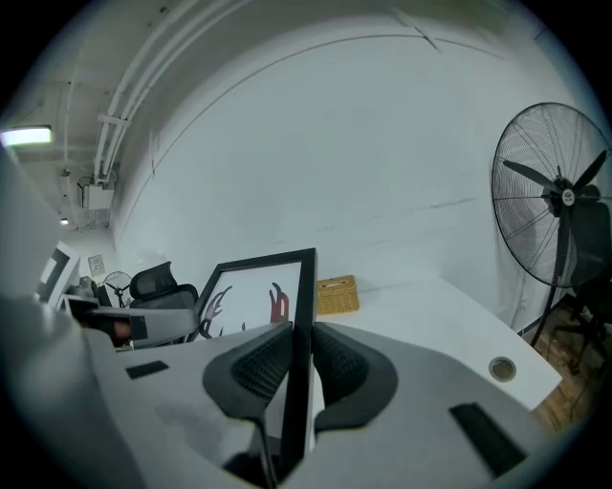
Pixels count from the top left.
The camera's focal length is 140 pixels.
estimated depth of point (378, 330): 35.9 cm
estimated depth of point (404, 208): 50.0 cm
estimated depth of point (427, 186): 45.2 cm
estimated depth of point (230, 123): 61.8 cm
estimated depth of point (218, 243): 78.7 cm
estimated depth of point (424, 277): 52.1 cm
